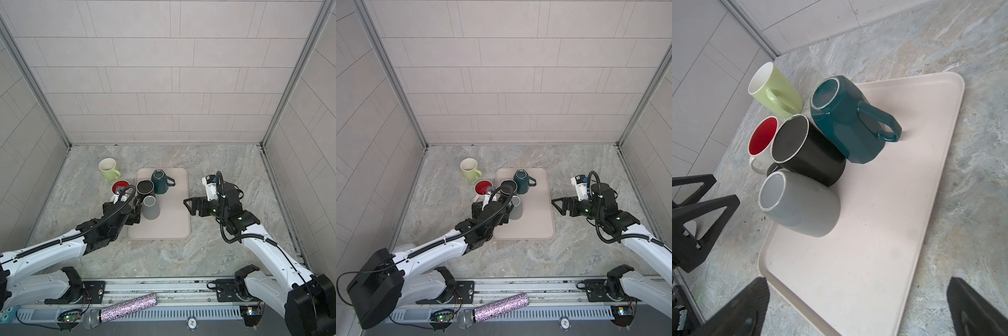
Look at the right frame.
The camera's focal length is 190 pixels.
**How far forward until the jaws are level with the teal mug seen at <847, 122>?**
198 mm.

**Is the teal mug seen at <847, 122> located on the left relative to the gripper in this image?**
Yes.

